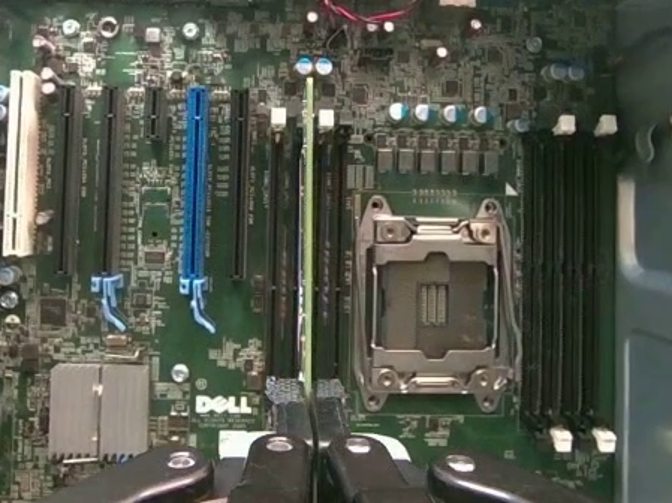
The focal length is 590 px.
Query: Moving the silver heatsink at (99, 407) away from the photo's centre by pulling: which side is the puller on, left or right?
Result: left
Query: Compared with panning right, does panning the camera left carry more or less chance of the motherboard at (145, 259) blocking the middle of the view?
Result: more
